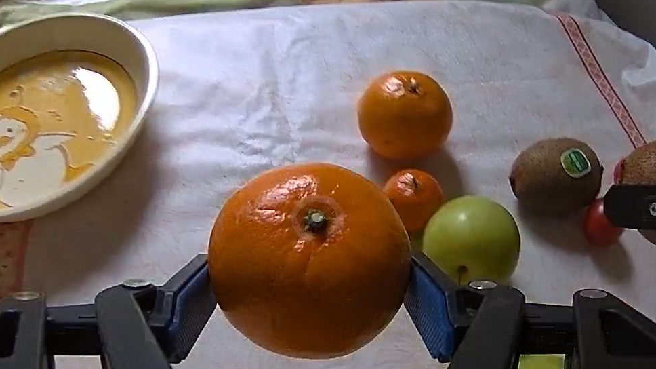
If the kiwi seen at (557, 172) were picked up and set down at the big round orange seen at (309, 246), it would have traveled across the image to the left.
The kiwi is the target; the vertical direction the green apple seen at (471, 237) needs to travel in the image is up.
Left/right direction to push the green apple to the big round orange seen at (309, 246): left.
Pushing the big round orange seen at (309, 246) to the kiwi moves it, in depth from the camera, farther
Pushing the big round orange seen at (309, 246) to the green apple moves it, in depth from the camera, farther
